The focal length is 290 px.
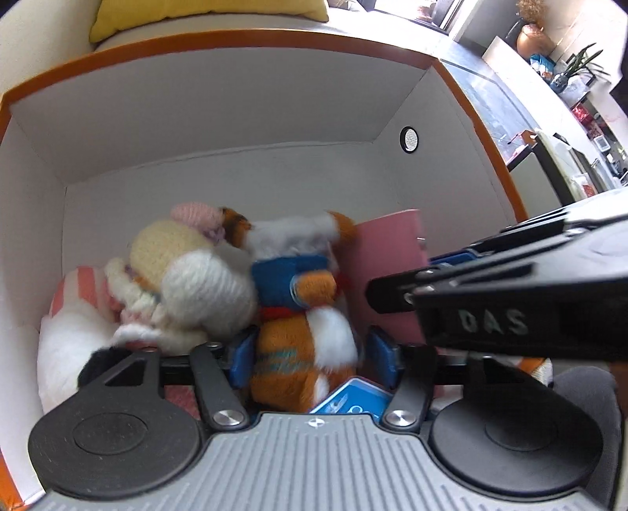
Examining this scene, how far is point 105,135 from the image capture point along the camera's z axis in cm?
15.2

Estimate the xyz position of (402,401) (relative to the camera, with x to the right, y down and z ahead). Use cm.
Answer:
(2.2, 3.5, 6.6)

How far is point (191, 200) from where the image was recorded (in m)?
0.203

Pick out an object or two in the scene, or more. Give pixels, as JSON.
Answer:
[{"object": "yellow cushion", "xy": [208, 5]}, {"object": "cream crocheted doll", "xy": [177, 260]}]

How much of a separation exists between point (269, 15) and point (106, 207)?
43.1 centimetres

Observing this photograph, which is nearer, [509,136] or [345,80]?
[345,80]

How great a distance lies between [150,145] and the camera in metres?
0.186

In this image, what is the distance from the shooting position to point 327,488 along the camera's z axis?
41 mm

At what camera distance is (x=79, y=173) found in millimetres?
172

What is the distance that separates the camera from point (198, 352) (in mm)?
91

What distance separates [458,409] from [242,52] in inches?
7.51

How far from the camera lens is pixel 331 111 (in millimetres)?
208

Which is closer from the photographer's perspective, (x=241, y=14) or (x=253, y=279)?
(x=253, y=279)

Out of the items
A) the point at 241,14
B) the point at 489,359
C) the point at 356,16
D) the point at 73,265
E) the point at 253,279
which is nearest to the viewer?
the point at 489,359

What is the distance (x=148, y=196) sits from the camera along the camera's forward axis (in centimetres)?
19.4

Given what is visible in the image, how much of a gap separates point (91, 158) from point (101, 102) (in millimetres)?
60

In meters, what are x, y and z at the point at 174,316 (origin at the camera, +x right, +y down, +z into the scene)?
(-0.058, 0.022, 0.110)

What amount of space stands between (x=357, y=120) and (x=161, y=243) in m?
0.184
